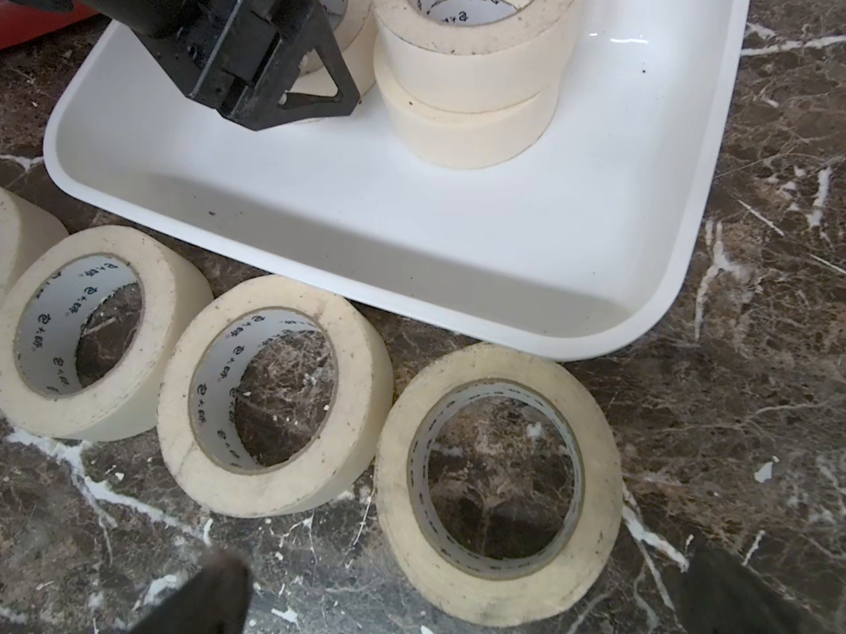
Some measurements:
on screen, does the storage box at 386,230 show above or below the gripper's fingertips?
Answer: Above.
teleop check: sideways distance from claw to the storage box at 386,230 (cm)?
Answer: 5.6 cm left.
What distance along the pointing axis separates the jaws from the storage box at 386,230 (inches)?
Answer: 8.6 in.
